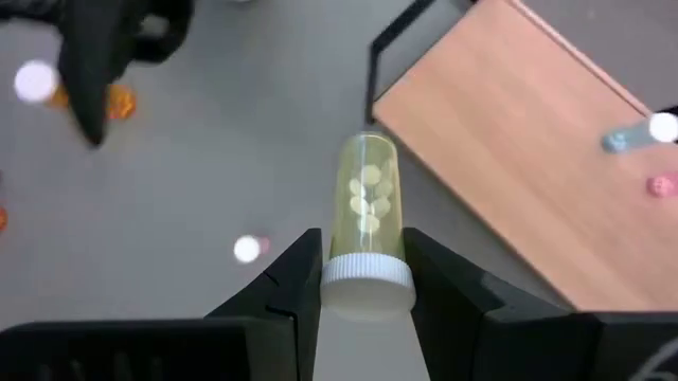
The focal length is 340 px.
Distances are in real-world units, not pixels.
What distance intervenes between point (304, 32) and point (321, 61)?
0.150ft

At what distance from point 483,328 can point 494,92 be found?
14.48 inches

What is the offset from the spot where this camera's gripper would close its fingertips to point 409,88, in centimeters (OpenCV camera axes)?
(6.9, -12.8, 26.8)

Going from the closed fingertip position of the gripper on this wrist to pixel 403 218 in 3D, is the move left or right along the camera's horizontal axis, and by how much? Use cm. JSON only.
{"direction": "right", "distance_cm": 6.8}

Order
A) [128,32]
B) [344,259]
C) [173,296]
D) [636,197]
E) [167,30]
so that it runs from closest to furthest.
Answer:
[344,259], [128,32], [167,30], [636,197], [173,296]

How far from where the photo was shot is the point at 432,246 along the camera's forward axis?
9.0cm

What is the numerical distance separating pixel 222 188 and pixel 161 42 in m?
0.243

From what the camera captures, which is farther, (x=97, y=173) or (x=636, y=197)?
(x=97, y=173)

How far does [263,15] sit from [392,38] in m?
0.264

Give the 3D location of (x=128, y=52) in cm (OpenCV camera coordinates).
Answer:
(-11.1, -7.2, 18.1)

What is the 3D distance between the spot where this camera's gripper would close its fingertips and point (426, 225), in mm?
310

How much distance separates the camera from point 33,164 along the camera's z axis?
444 millimetres

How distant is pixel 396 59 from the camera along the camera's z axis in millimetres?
426

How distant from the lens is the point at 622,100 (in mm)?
361

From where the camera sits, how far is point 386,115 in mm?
376

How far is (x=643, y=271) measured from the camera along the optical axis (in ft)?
1.124

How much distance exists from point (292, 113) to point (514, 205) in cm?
27.4

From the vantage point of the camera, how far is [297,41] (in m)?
0.436

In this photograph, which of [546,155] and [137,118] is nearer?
[546,155]

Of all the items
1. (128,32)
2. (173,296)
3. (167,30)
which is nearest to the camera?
(128,32)

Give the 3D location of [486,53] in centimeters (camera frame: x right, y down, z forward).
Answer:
(16.5, -14.8, 37.5)

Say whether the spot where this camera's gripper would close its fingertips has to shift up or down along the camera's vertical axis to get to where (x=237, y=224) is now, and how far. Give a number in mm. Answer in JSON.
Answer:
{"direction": "down", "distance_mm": 27}

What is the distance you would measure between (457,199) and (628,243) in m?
0.172

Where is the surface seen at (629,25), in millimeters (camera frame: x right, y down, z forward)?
(355, -196, 411)

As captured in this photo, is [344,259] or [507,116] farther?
[507,116]

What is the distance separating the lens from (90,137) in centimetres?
13.8

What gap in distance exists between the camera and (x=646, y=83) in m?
0.403
